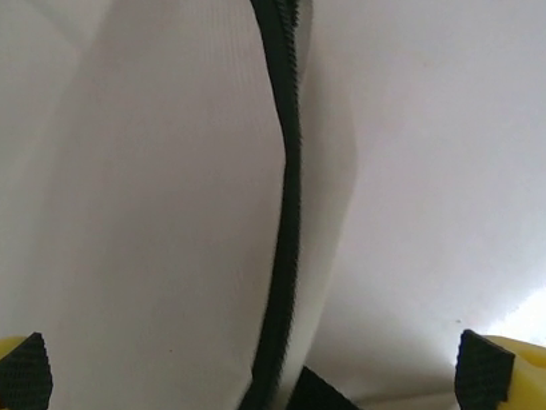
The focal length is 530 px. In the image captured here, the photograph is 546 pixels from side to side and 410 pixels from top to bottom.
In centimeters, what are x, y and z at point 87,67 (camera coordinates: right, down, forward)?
(-5.9, -4.4, 16.0)

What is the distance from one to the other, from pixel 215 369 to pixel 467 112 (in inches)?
4.39

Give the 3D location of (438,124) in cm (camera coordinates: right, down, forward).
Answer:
(4.9, -2.4, 15.9)

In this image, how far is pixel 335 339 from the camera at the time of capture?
18.1 cm

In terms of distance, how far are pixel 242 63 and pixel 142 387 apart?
0.114m

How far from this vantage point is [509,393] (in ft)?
0.265

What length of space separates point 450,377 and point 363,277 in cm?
4.4

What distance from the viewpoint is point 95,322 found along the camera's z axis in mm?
180

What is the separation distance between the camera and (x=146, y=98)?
0.520 feet

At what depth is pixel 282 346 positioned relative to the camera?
0.163 meters

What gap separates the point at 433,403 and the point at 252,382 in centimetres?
6.0

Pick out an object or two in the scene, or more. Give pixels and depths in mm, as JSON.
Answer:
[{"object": "black zip", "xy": [282, 115], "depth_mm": 151}]

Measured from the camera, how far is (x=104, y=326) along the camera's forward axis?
18.0cm

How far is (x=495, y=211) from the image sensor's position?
16.4 centimetres

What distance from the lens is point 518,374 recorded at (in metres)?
0.079
